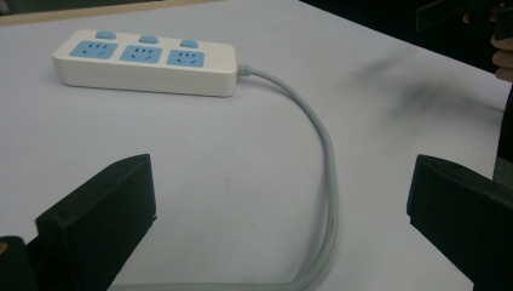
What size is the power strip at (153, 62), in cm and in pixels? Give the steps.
Real size: about 16.4 cm
Endpoints: (52, 55), (237, 69)
Size in pixels = sqrt((237 - 52)^2 + (69 - 55)^2) = 186 px
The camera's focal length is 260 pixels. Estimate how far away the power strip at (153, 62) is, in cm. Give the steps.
Distance = focal length * real size / size in pixels = 260 * 16.4 / 186 = 22.9 cm
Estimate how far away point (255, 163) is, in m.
0.218
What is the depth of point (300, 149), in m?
0.238
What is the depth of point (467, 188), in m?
0.067
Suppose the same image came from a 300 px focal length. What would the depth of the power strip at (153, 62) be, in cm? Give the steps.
Distance = focal length * real size / size in pixels = 300 * 16.4 / 186 = 26.5 cm
